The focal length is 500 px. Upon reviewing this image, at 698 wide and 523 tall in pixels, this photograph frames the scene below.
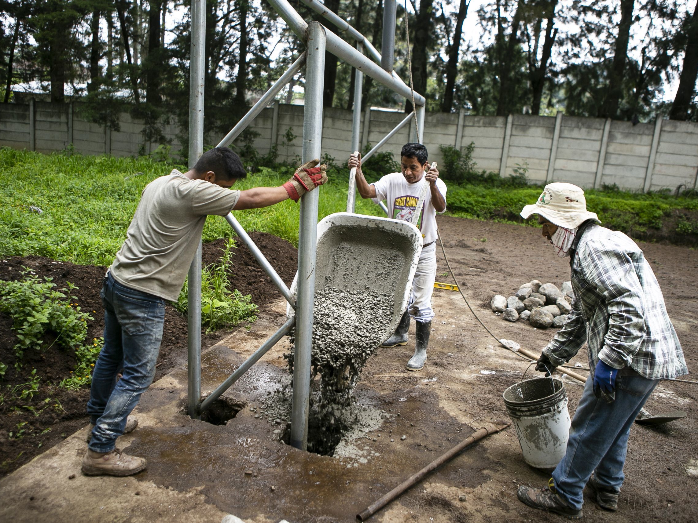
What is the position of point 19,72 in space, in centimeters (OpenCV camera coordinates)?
(-1333, -767, 1997)

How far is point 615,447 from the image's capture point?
247cm

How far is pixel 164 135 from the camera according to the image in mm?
13891

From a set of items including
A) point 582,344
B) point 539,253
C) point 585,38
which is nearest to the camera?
point 582,344

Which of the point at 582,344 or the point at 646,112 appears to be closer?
the point at 582,344

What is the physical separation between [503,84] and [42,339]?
19.6 metres

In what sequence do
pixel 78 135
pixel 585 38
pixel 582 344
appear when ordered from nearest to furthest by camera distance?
pixel 582 344 < pixel 78 135 < pixel 585 38

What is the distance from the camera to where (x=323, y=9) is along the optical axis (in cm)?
305

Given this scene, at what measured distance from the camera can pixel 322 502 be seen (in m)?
2.31

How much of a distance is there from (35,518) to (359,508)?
1347 mm

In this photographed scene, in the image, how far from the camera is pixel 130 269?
2.29m

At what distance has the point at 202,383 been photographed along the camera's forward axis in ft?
10.9

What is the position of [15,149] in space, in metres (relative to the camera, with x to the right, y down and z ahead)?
(-8.86, -2.97, 13.12)

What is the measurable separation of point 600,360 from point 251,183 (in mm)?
7594

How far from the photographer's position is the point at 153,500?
86.5 inches

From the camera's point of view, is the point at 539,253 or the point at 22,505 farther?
the point at 539,253

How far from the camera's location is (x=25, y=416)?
2.70 m

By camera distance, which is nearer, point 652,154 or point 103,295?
point 103,295

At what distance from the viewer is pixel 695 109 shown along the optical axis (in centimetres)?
1681

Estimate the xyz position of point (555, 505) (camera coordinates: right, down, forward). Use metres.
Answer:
(0.97, 1.15, 2.41)

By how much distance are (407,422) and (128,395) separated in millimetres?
1664

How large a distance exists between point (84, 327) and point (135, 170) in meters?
6.88

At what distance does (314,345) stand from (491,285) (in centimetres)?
416
